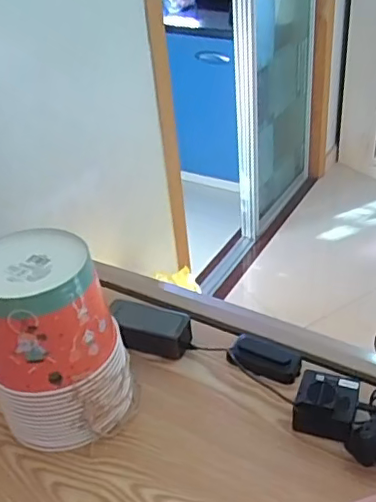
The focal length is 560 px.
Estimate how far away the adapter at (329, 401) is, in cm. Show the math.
Opposite edges: (333, 374), (318, 436)
Real size ≈ 8.4 cm
Size in pixels = sqrt((333 - 318)^2 + (436 - 374)^2) = 64 px
Distance from the camera = focal length * real size / size in pixels = 560 * 8.4 / 64 = 73.5 cm
